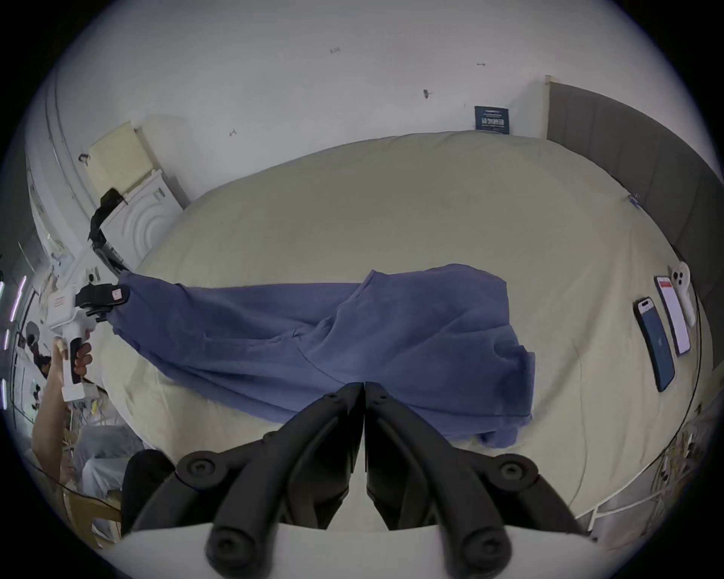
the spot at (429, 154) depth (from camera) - 522 millimeters
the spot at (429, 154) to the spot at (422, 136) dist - 280 millimeters
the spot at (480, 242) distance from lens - 275 millimeters
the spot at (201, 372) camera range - 208 millimeters
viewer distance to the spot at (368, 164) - 550 millimeters
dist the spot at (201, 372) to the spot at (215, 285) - 207 millimeters
